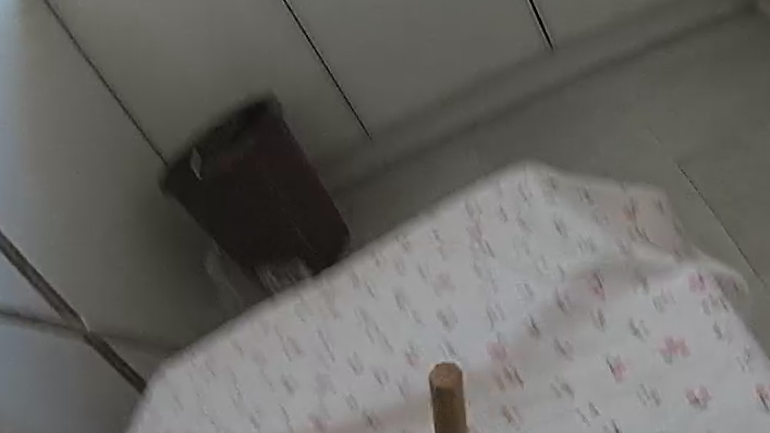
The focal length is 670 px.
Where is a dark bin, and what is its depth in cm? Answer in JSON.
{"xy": [249, 186], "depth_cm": 104.6}
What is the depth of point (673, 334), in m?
0.434
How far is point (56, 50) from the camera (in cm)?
102.6
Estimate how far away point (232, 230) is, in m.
1.097
